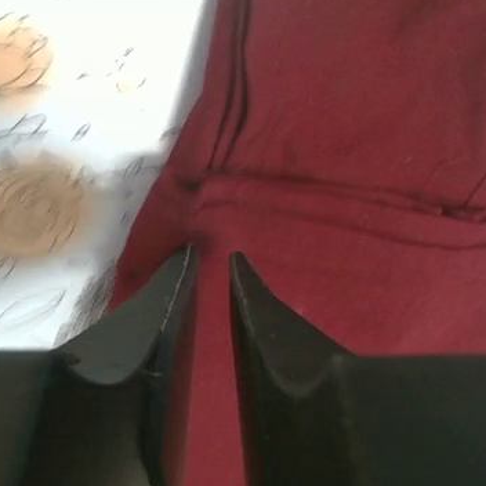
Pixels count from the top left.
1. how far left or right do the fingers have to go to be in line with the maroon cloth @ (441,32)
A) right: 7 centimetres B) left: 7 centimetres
A
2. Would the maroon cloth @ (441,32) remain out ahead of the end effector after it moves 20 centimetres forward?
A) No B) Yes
A
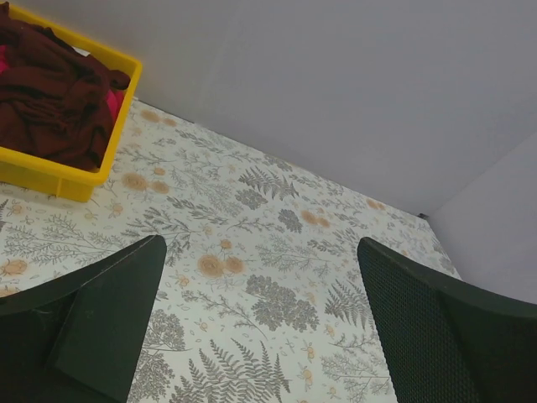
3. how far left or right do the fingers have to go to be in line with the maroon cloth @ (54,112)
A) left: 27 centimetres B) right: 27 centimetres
A
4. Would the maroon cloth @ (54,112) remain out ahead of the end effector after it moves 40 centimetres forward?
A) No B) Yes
A
